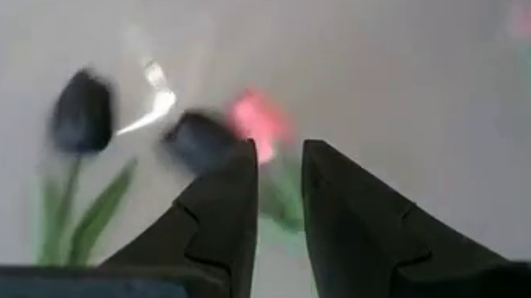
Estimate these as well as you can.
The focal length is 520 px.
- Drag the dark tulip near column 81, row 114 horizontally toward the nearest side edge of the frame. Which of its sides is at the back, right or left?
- right
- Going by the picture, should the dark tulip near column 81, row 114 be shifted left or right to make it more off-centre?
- left
